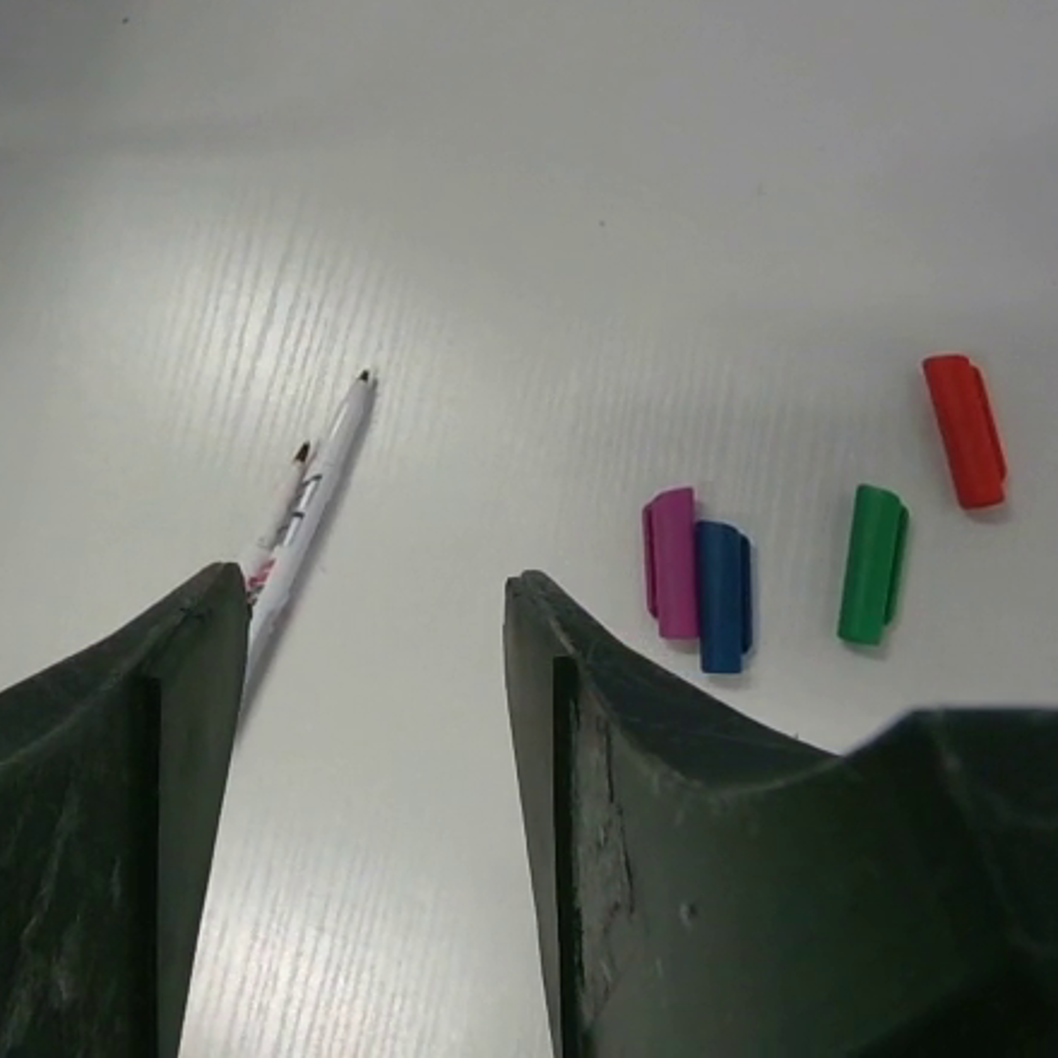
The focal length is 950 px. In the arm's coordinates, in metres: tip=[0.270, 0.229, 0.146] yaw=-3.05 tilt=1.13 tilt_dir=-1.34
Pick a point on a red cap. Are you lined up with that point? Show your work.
Red cap: at (960, 397)
Spot straight below the gripper: (528, 634)
Gap right in the picture ≈ 0.119 m
Gap up in the picture ≈ 0.060 m
Picture right, in the arm's axes = (cos(yaw), sin(yaw)) = (cos(-3.05), sin(-3.05)) = (-0.996, -0.091)
Picture up, in the arm's axes = (-sin(yaw), cos(yaw)) = (0.091, -0.996)
Move = gap right × picture right + gap up × picture up = 0.119 × (-0.996, -0.091) + 0.060 × (0.091, -0.996) = (-0.113, -0.071) m
Target = tip + move = (0.270, 0.229) + (-0.113, -0.071) = (0.157, 0.158) m
Length of the move = √((-0.113)² + (-0.071)²) = 0.133 m
Lined up (within 0.02 m)? 0.133 ≥ 0.02, so no
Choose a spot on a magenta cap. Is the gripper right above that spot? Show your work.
Magenta cap: at (672, 510)
Spot straight below the gripper: (528, 634)
Gap right in the picture ≈ 0.042 m
Gap up in the picture ≈ 0.032 m
Picture right, in the arm's axes = (cos(yaw), sin(yaw)) = (cos(-3.05), sin(-3.05)) = (-0.996, -0.091)
Picture up, in the arm's axes = (-sin(yaw), cos(yaw)) = (0.091, -0.996)
Move = gap right × picture right + gap up × picture up = 0.042 × (-0.996, -0.091) + 0.032 × (0.091, -0.996) = (-0.039, -0.036) m
Target = tip + move = (0.270, 0.229) + (-0.039, -0.036) = (0.231, 0.193) m
Length of the move = √((-0.039)² + (-0.036)²) = 0.053 m
Lined up (within 0.02 m)? 0.053 ≥ 0.02, so no
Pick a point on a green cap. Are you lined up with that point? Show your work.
Green cap: at (881, 518)
Spot straight below the gripper: (528, 634)
Gap right in the picture ≈ 0.096 m
Gap up in the picture ≈ 0.028 m
Picture right, in the arm's axes = (cos(yaw), sin(yaw)) = (cos(-3.05), sin(-3.05)) = (-0.996, -0.091)
Picture up, in the arm's axes = (-sin(yaw), cos(yaw)) = (0.091, -0.996)
Move = gap right × picture right + gap up × picture up = 0.096 × (-0.996, -0.091) + 0.028 × (0.091, -0.996) = (-0.093, -0.037) m
Target = tip + move = (0.270, 0.229) + (-0.093, -0.037) = (0.177, 0.192) m
Length of the move = √((-0.093)² + (-0.037)²) = 0.100 m
Lined up (within 0.02 m)? 0.100 ≥ 0.02, so no
